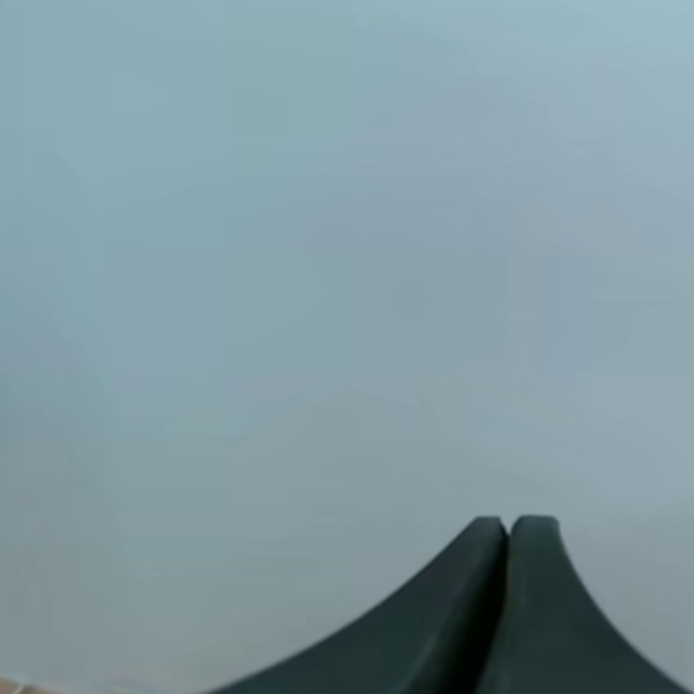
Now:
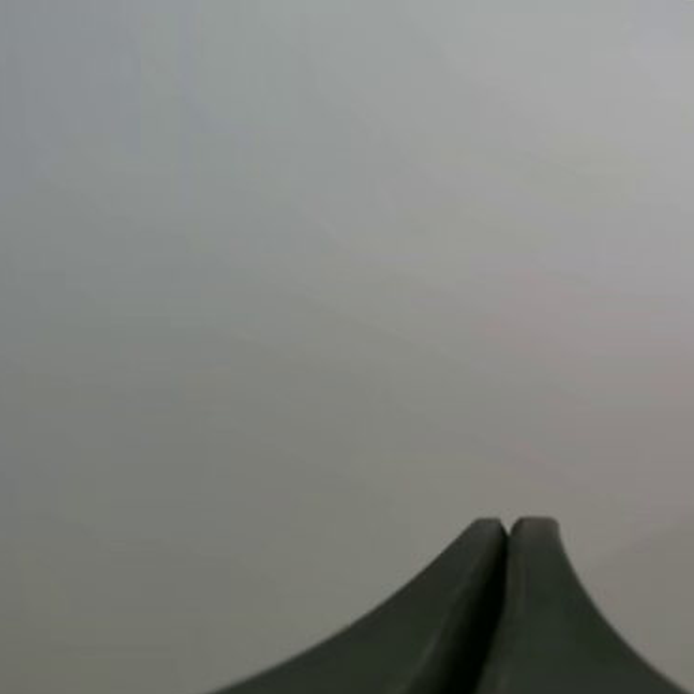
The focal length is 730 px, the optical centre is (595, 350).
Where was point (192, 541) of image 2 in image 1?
[319, 358]
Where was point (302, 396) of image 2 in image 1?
[450, 135]
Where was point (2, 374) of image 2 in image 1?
[21, 102]
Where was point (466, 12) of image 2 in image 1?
out of view
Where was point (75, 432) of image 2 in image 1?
[138, 194]
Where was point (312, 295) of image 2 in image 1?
out of view
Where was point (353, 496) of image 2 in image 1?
[542, 306]
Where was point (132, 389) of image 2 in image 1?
[194, 124]
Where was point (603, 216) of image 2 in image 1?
out of view
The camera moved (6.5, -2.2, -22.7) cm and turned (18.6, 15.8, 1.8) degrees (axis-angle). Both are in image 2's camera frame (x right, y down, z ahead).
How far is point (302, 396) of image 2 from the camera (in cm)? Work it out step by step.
Match in image 1: (450, 135)
Lens distortion: small
Corrected for the turn = (450, 135) rotated by (-18.6, -15.8, -1.8) degrees = (229, 379)
Disparity in x = 229 - 302 = -73 px
Pixels from centre = 229 - 595 = -366 px
Depth = (focal length · move right - pixels from centre · move ahead) / disparity = (730 · 6.5 - (-366) · (-22.7)) / (-73) = (4745 - 8308.2) / (-73) = -3563.2 / (-73) = 48.8 cm
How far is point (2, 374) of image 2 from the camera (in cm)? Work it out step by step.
Match in image 1: (21, 102)
Lens distortion: too large to triangulate
Depth by eye ≈ 47.3 cm
